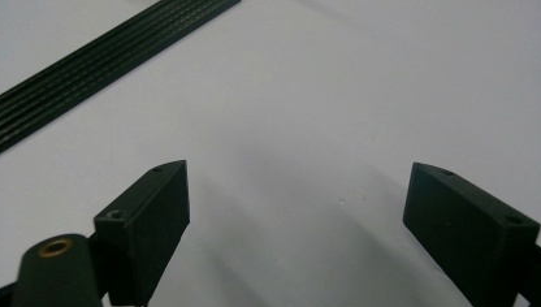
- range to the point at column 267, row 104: 15.3 centimeters.
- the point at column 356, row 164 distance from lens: 13.4 centimeters.
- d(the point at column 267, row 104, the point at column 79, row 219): 10.3 centimeters.
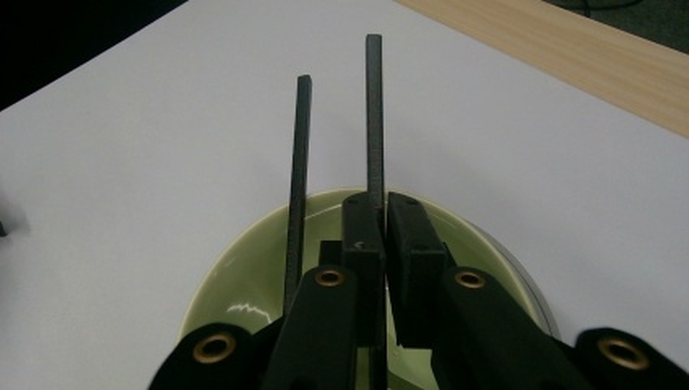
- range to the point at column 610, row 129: 21.9 centimeters.
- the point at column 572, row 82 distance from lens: 27.1 centimeters.
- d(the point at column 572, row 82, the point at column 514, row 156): 10.8 centimeters.
